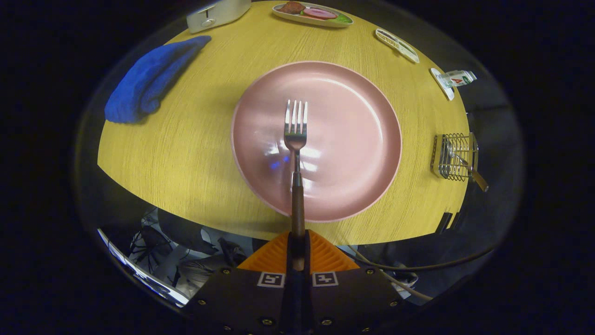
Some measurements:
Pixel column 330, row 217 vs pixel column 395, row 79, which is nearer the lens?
pixel column 330, row 217
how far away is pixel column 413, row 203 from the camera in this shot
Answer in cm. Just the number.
22.0
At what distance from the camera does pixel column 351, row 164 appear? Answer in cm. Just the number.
17.8
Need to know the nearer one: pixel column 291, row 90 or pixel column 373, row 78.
pixel column 291, row 90
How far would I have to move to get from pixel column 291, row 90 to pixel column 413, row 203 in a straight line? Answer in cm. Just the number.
29.9
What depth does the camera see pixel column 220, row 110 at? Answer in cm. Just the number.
15.4
